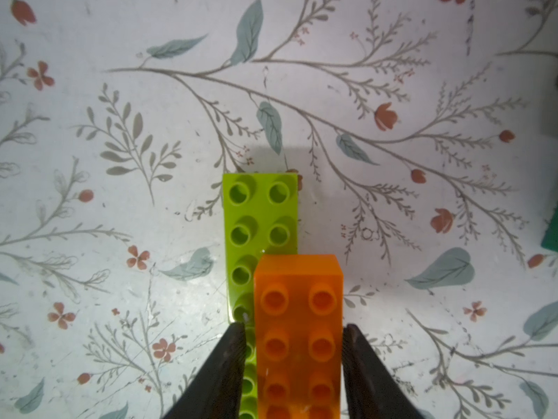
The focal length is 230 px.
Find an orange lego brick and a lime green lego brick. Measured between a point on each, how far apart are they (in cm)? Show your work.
Orange lego brick: pixel (297, 281), depth ≈ 8.1 cm
Lime green lego brick: pixel (259, 195), depth ≈ 9.7 cm
Offset across the image ≈ 3.2 cm
Depth offset = 9.7 - 8.1 = 1.6 cm
Distance = √(offset across the image² + depth offset²) = √(3.2² + 1.6²) = 3.6 cm
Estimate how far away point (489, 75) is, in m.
0.110
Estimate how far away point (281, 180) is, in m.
0.096
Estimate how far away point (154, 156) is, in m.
0.117
